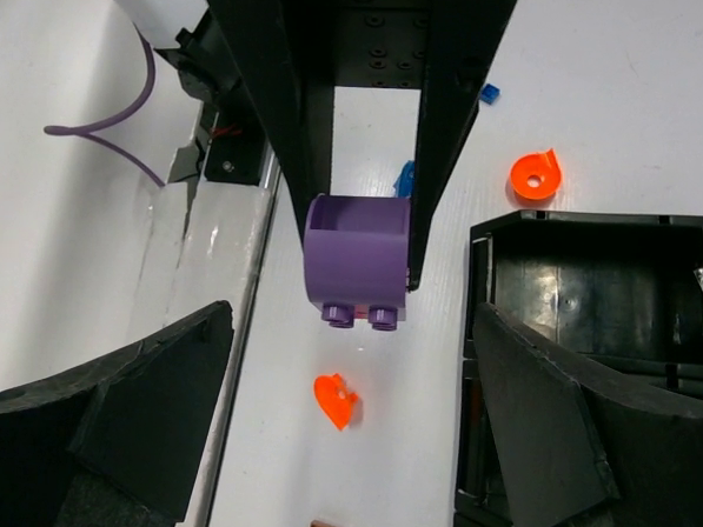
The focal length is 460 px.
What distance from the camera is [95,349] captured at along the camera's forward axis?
1.774 ft

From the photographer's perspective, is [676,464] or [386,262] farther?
[386,262]

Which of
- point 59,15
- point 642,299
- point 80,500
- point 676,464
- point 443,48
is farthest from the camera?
point 59,15

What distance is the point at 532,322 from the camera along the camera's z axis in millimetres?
416

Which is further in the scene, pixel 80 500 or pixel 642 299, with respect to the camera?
pixel 642 299

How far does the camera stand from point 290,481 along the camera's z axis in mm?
438

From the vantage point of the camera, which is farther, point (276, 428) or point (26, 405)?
point (276, 428)

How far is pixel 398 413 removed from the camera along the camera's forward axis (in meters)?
0.429

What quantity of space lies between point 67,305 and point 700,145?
2.315 ft

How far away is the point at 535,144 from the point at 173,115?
0.442 metres

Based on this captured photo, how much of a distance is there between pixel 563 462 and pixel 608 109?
0.471 m

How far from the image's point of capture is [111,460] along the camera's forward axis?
82 mm

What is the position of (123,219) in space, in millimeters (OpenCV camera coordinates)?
(-282, -55, 576)

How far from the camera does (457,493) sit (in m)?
0.369

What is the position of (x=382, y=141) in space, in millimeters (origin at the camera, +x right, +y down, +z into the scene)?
(34, -133, 502)

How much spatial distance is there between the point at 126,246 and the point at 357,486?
1.260 ft

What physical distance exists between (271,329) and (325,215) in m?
0.348

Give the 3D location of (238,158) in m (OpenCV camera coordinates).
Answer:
(-0.129, -0.121, 0.531)

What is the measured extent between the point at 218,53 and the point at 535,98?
31.8 centimetres

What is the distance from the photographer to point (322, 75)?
0.512ft

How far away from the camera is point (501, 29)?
11.0 centimetres

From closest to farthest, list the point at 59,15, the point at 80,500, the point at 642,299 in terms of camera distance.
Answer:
the point at 80,500 < the point at 642,299 < the point at 59,15

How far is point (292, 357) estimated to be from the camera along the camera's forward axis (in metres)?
0.467
